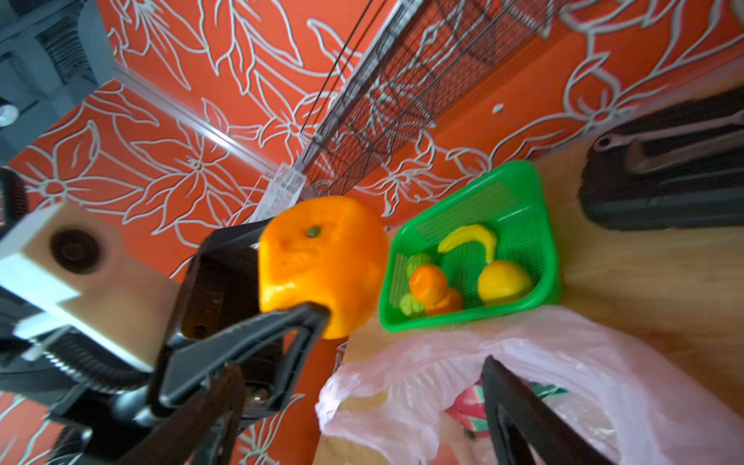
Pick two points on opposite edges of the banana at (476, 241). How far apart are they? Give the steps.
True size ≈ 11.3 cm
Opposite edges: (447, 236), (496, 246)
Size in pixels = √((496 − 447)² + (246 − 236)²) = 50 px
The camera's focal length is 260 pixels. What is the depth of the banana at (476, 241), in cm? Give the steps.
Distance = focal length × true size / size in pixels = 260 × 11.3 / 50 = 58.8 cm
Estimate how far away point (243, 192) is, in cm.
84.8
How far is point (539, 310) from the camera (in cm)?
32.9
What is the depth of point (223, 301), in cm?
16.8
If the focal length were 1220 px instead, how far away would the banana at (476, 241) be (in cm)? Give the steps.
Distance = focal length × true size / size in pixels = 1220 × 11.3 / 50 = 275.7 cm
